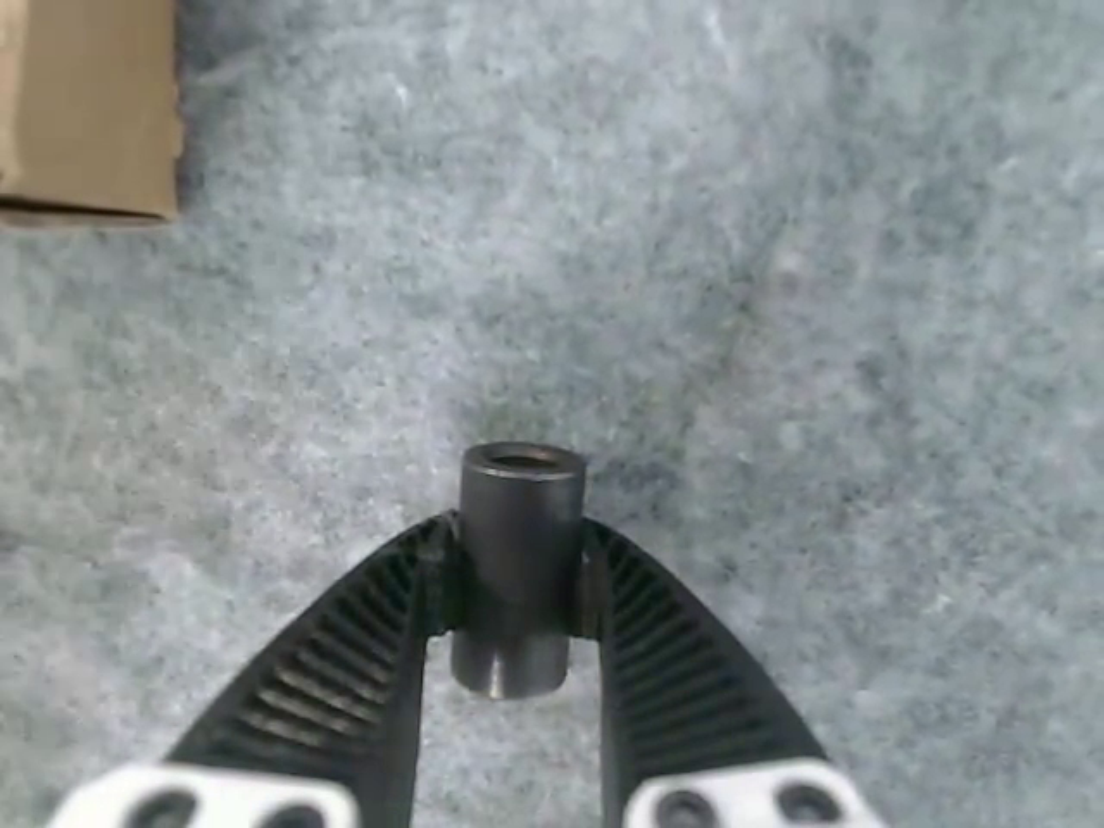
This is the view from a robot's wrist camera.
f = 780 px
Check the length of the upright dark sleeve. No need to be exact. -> 4 cm, roughly.
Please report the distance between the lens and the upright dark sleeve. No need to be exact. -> About 11 cm from the camera.
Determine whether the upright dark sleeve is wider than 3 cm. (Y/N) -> N.
